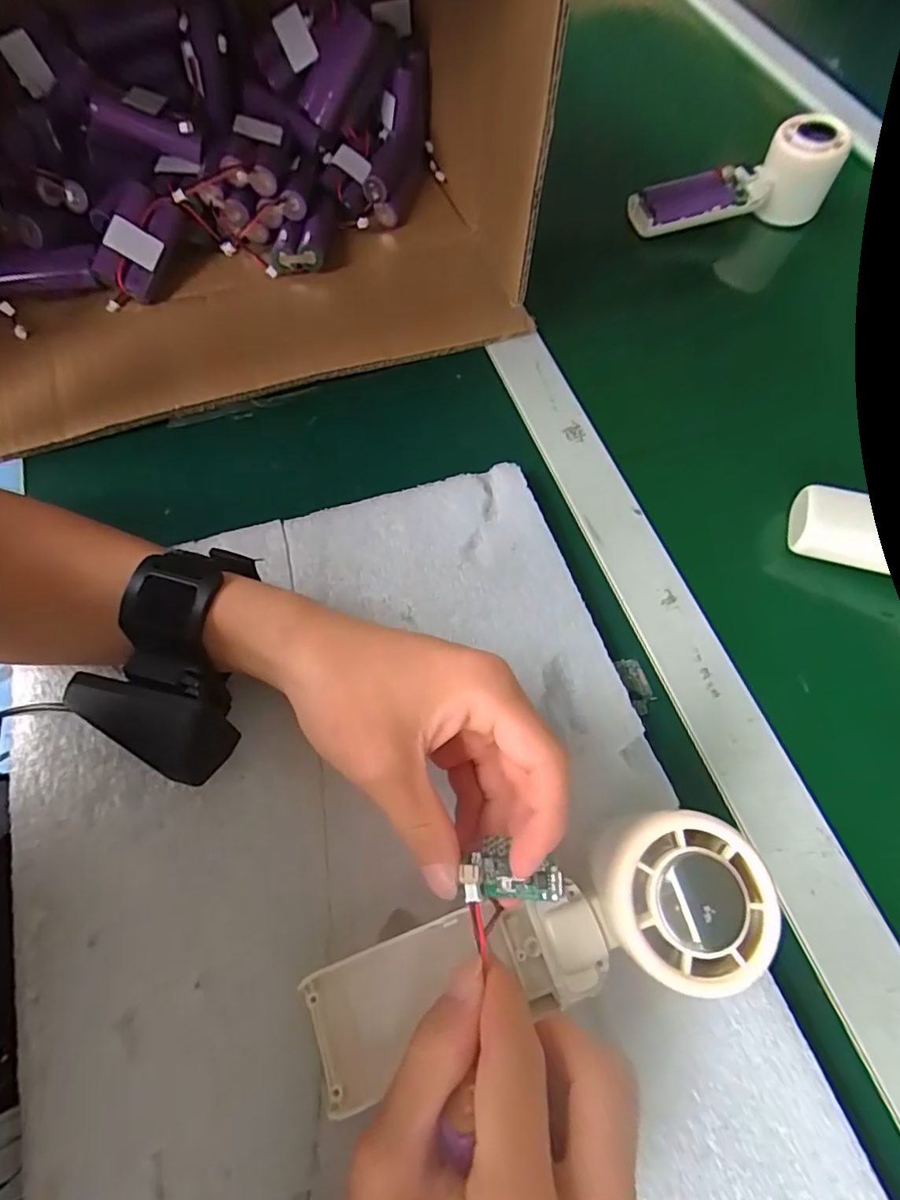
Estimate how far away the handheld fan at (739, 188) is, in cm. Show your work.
Edge pixels: (639, 236), (851, 134)
True size ≈ 18.8 cm
Size in pixels = √((851 - 639)² + (236 - 134)²) = 235 px
Focal length ≈ 550 px
Distance = focal length × true size / size in pixels = 550 × 18.8 / 235 = 44.0 cm
